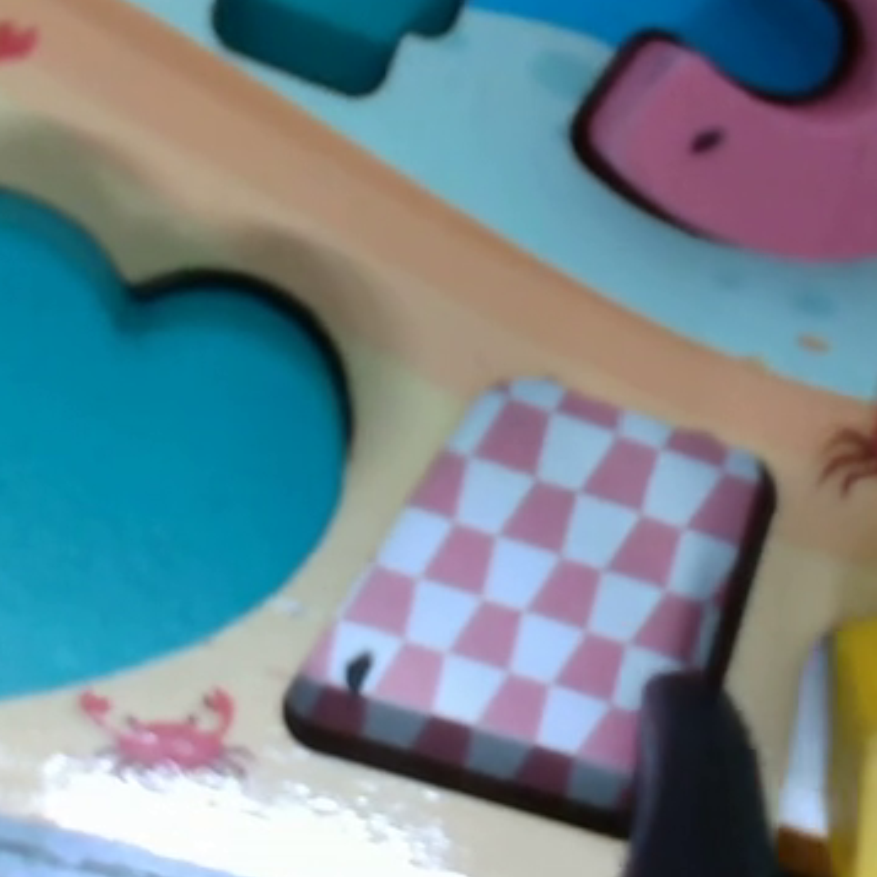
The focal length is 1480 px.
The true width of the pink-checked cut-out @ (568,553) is 2.8 cm.
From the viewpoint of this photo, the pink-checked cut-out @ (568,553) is 10.8 cm away.
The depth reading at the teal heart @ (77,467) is 9.2 cm.
